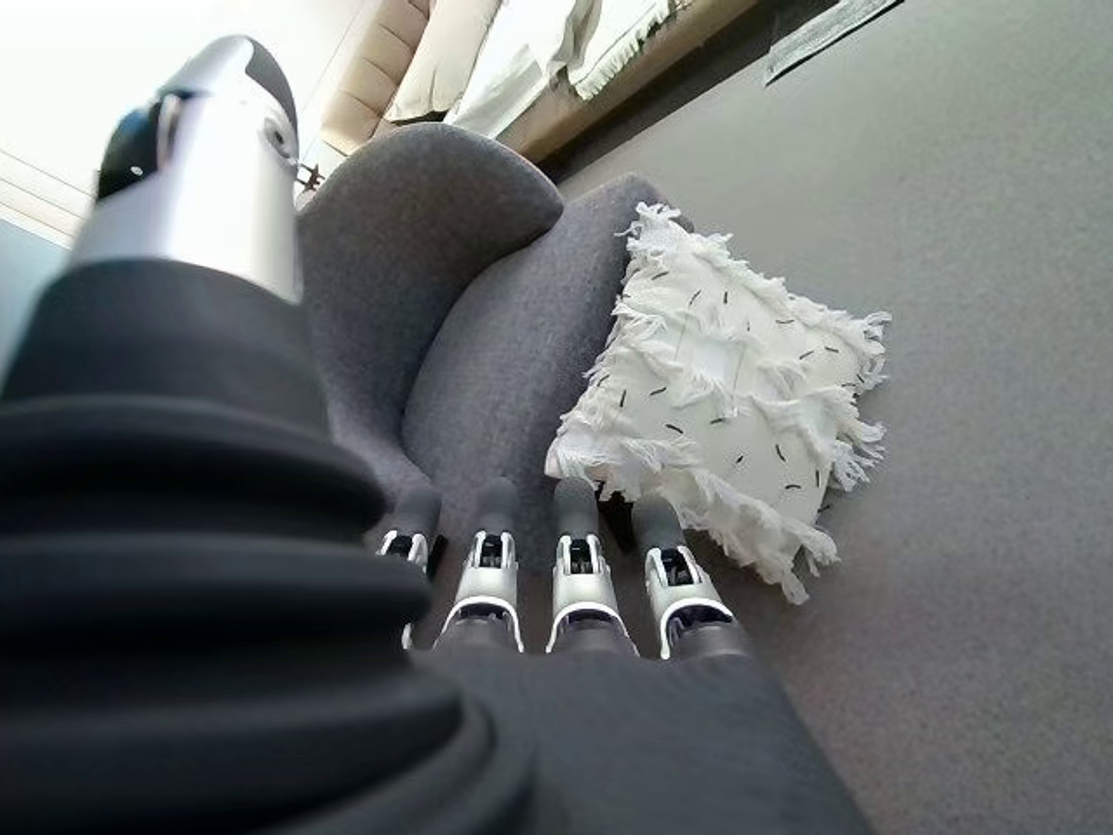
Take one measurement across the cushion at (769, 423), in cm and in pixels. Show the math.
True size: about 39.6 cm
Edge pixels: (608, 344), (867, 471)
Size in pixels = sqrt((867 - 608)^2 + (471 - 344)^2) = 288 px
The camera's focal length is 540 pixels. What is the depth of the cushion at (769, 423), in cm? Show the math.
Depth = focal length * true size / size in pixels = 540 * 39.6 / 288 = 74.2 cm
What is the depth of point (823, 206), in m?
1.039
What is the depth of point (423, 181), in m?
1.073
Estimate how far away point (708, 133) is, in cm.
146.8
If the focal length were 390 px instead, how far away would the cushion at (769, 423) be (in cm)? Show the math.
Depth = focal length * true size / size in pixels = 390 * 39.6 / 288 = 53.6 cm
